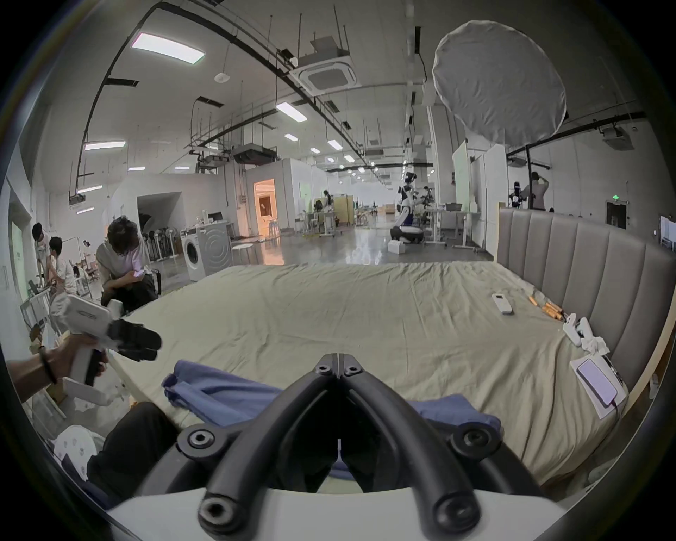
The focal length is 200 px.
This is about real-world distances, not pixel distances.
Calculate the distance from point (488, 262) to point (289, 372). Just about 124.7 cm.
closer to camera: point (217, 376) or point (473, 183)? The nearer one is point (217, 376).
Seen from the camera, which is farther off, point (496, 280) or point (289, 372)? Point (496, 280) is further.
